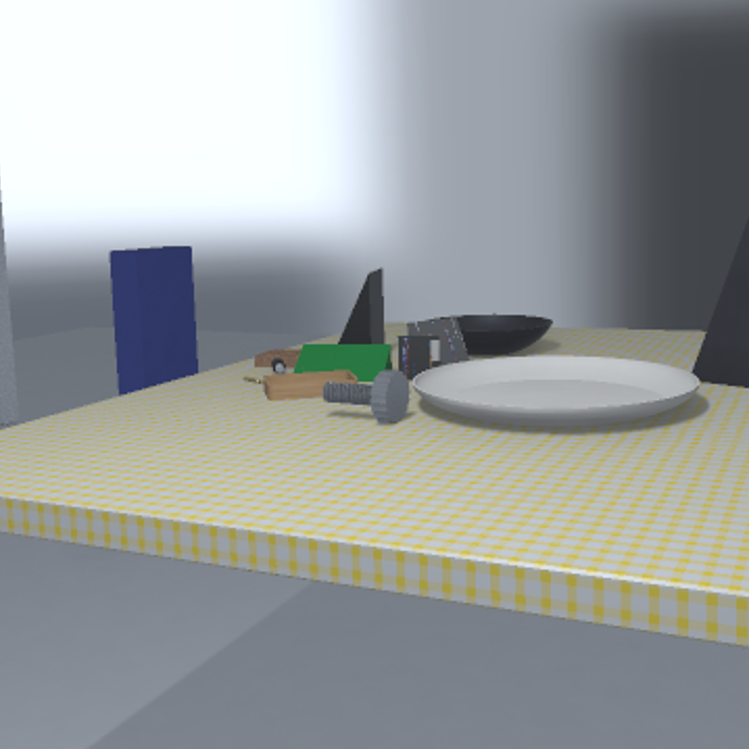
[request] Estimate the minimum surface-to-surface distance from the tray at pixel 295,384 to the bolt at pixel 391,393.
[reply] 8.8 centimeters.
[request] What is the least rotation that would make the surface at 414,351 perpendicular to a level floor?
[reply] 0°.
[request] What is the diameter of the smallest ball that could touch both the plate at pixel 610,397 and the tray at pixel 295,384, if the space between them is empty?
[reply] 7.4 centimeters.
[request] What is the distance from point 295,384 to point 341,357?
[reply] 13.3 centimeters.
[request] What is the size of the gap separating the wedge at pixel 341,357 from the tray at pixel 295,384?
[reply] 1.7 centimeters.
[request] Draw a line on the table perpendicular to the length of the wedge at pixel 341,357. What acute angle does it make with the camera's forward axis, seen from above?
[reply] 14°.
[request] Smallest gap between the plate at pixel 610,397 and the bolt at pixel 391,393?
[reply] 0.9 centimeters.
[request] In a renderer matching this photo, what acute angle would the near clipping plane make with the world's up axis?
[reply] 10°.
